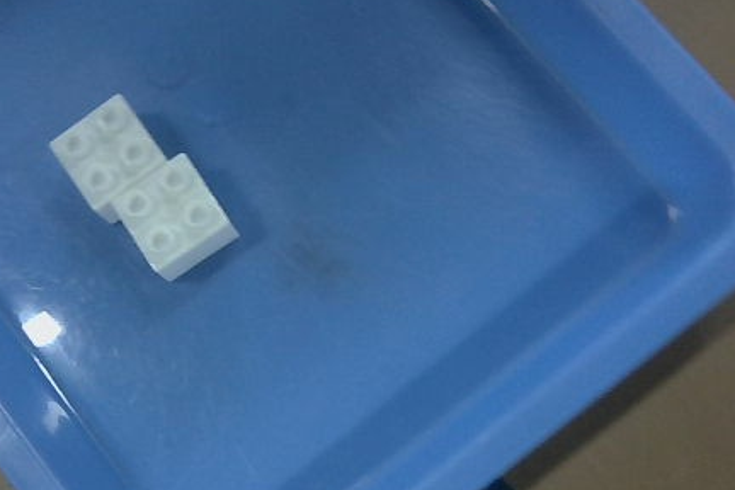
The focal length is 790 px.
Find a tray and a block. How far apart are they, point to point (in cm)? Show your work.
Tray: at (487, 188), depth: about 29.1 cm
Block: at (108, 150), depth: about 28.7 cm
Gap across the image: about 13.9 cm
Depth gap = 29.1 - 28.7 = 0.4 cm
Straight-line distance = sqrt(gap across the image^2 + depth gap^2) = sqrt(13.9^2 + 0.4^2) = 13.9 cm
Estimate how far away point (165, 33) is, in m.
0.311
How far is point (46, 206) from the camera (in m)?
0.310
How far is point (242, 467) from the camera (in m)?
0.290
